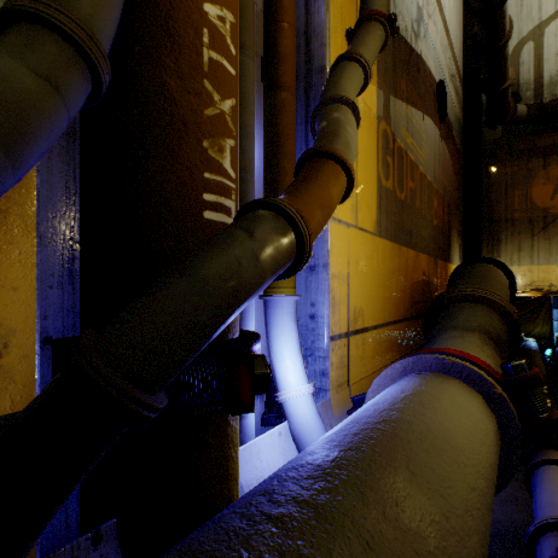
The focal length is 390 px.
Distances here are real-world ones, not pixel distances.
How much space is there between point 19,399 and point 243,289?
32.7 inches

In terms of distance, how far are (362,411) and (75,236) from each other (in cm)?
164

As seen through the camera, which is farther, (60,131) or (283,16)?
(283,16)

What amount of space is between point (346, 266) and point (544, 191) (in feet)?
31.9

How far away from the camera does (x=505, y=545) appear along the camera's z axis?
2.02m

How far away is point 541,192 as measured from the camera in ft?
34.9

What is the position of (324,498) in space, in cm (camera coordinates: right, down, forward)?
(12, 58, 101)

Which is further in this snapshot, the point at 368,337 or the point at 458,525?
the point at 368,337

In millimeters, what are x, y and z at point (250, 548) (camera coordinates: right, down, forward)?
(-60, 571, 799)

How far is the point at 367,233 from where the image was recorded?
4.25 metres

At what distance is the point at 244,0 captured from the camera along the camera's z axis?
2.45 m

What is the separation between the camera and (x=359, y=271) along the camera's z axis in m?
4.01

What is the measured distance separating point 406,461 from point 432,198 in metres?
7.03

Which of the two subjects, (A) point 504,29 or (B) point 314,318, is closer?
(B) point 314,318

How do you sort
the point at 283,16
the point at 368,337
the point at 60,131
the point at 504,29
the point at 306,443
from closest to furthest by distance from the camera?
the point at 60,131
the point at 306,443
the point at 283,16
the point at 368,337
the point at 504,29

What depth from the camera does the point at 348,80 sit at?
279cm

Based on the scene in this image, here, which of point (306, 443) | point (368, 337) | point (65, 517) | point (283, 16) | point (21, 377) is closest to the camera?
point (21, 377)

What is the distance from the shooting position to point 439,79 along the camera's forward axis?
26.3ft

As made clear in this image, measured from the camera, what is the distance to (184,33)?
1627 mm

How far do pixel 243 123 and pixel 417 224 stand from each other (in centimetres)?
462

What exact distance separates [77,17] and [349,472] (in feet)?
5.24

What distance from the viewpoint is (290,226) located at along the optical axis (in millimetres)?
1403

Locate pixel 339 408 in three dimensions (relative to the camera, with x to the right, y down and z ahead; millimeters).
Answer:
(546, 1170, 3449)
